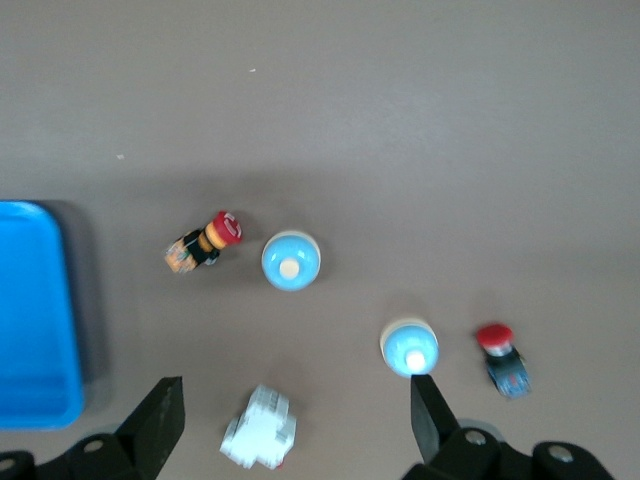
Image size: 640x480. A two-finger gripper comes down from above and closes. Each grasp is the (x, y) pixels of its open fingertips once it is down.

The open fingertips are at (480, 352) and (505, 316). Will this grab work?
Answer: Yes

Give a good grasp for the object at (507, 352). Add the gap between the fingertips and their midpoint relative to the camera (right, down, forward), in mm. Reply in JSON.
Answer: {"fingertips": [[475, 364], [523, 347]], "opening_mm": 57, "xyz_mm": [204, 132, 443]}

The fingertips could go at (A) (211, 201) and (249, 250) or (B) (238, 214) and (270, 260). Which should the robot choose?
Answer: A

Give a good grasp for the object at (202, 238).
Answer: [[191, 219], [223, 265]]

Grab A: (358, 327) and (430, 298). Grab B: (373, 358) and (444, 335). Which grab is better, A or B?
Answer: B

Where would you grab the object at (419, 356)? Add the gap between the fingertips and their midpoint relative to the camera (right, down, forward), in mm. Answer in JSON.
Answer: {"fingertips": [[372, 358], [443, 329]], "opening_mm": 87, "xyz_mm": [97, 117, 441]}

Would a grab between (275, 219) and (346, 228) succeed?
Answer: No

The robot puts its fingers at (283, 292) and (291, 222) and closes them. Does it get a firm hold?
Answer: Yes

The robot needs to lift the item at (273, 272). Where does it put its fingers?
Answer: [[255, 246], [327, 271]]

